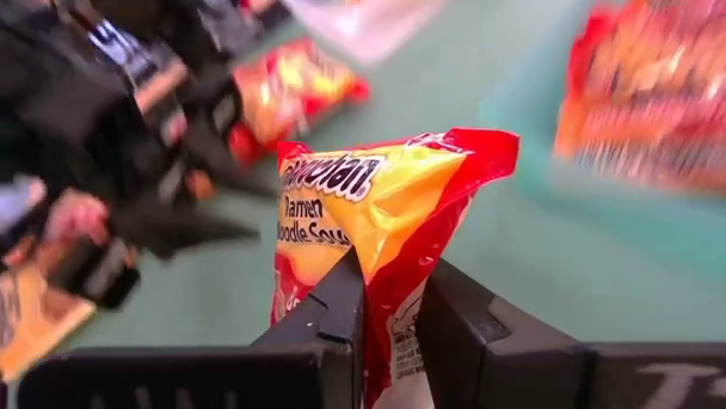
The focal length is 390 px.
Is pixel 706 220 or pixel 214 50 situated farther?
pixel 214 50

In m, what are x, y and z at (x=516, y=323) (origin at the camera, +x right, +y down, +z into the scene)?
(0.026, 0.020, 0.065)

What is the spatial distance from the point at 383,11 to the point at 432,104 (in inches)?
5.73

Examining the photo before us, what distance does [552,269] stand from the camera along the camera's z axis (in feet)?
0.744

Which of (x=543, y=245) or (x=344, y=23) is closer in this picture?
(x=543, y=245)

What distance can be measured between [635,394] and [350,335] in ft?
0.125

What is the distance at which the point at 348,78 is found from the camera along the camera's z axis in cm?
36.7

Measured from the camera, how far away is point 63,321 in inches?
14.37

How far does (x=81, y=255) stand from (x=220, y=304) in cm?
12.0

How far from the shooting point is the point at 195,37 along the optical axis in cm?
51.3

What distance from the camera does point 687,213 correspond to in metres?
0.209

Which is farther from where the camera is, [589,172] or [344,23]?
[344,23]

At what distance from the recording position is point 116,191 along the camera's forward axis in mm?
245

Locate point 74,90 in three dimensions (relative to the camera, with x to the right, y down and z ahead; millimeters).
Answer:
(-166, -66, 220)

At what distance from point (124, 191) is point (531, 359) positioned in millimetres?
266

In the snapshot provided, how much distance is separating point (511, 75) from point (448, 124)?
0.066 m

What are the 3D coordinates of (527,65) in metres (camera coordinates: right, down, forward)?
(0.135, -0.114, 0.317)

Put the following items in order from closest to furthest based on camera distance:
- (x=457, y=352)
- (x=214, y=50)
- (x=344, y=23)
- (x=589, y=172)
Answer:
(x=457, y=352) → (x=589, y=172) → (x=344, y=23) → (x=214, y=50)

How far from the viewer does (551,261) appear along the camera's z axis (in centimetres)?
23.0

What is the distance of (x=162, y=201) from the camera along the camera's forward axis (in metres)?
0.246

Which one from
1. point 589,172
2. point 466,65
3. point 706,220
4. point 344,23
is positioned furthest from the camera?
point 344,23

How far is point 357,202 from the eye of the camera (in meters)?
0.092

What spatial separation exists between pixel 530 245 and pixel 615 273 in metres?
0.046
